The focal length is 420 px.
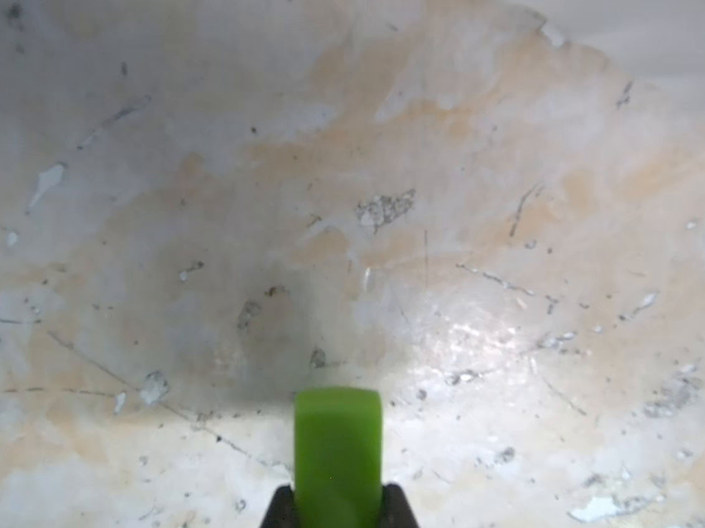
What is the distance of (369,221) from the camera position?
0.104 meters

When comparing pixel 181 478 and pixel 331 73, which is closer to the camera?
pixel 331 73

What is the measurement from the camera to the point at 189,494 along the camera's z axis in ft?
0.412

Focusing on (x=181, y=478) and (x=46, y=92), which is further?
(x=181, y=478)

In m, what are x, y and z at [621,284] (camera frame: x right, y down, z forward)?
(0.071, 0.005, 0.110)

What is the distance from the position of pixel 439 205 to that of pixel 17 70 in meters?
0.100

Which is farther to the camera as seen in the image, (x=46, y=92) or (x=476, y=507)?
(x=476, y=507)

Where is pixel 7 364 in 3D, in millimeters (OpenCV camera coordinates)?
(-93, 25, 113)

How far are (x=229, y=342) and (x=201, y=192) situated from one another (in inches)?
1.48

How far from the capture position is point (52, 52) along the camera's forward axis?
0.304ft

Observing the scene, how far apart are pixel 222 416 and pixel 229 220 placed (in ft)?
0.175

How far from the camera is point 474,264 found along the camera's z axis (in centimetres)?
10.8

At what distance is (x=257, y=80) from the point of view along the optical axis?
9.5 centimetres

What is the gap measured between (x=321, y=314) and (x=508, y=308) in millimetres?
50

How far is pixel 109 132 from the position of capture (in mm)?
97

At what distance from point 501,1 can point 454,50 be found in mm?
13

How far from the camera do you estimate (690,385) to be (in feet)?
0.392

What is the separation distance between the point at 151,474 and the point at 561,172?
138 millimetres

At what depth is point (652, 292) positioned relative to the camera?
111 millimetres

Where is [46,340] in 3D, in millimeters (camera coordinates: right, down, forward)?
(-81, 19, 111)

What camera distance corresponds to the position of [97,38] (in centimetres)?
9.2
